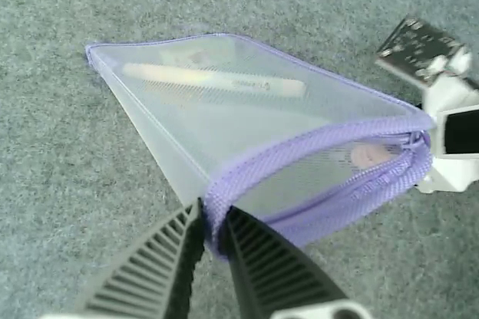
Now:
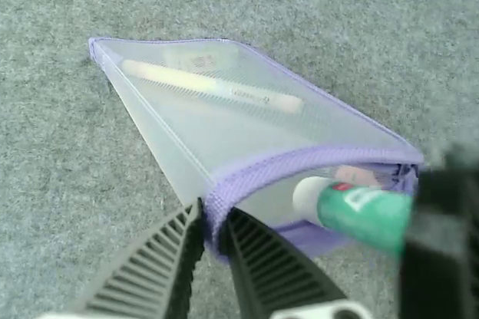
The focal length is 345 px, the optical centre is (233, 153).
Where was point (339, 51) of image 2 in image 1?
[341, 46]
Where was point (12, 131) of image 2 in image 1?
[15, 125]
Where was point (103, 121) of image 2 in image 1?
[105, 116]
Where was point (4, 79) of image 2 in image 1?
[6, 73]
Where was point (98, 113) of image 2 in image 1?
[100, 108]
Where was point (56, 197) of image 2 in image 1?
[58, 191]
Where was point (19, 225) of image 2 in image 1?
[22, 219]
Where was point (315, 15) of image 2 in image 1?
[317, 10]
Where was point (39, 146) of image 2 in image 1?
[41, 140]
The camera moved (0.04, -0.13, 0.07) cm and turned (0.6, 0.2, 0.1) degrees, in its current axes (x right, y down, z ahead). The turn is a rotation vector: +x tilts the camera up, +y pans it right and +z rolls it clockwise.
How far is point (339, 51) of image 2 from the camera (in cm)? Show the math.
Match in image 1: (341, 46)
Lens distortion: small
Corrected for the turn = (341, 46) rotated by (-0.6, -0.2, -0.1) degrees = (339, 50)
Disparity in y = 50 - 51 = -1 px, too small to triangulate
Depth ≈ 33.7 cm
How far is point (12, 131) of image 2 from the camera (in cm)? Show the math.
Match in image 1: (15, 125)
Lens distortion: small
Corrected for the turn = (15, 125) rotated by (-0.6, -0.2, -0.1) degrees = (13, 129)
Disparity in y = 129 - 131 = -2 px, too small to triangulate
Depth ≈ 26.5 cm
